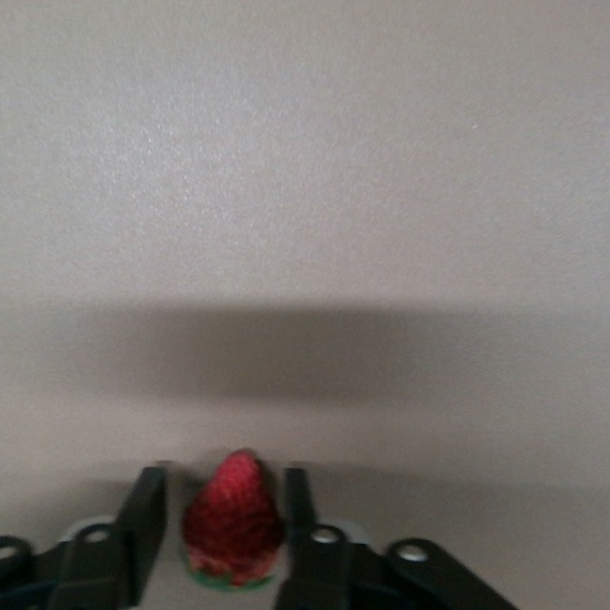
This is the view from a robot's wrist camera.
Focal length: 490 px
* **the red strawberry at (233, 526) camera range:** 0.136 metres.
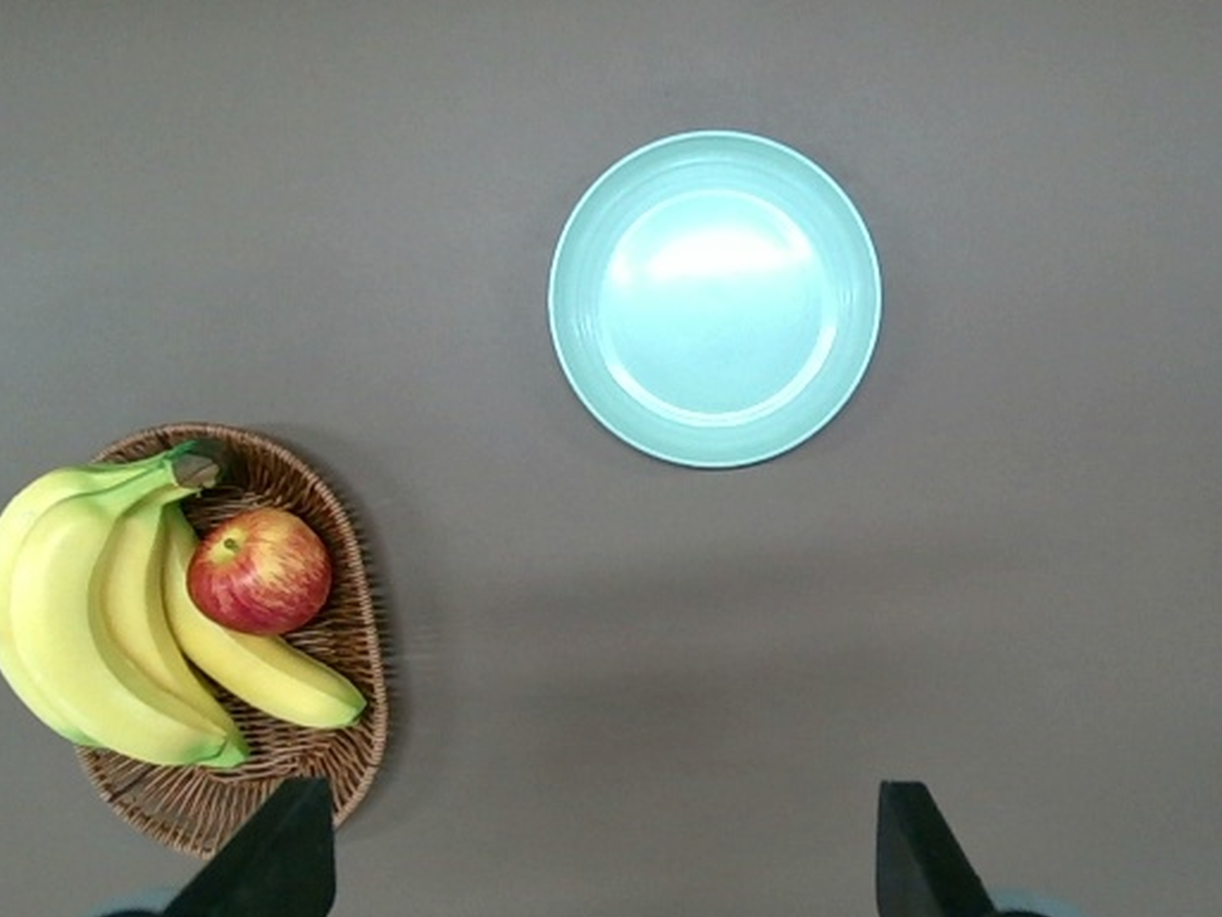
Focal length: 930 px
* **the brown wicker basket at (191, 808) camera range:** 0.597 metres.
